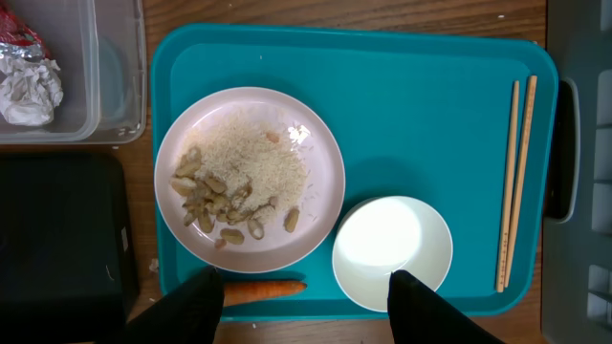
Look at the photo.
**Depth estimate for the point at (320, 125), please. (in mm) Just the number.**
304

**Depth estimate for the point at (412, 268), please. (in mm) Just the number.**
338

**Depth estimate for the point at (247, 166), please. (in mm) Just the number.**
308

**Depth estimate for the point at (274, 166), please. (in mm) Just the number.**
315

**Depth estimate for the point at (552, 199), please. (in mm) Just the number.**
346

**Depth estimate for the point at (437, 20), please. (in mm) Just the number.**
318

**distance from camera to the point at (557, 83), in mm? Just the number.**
319

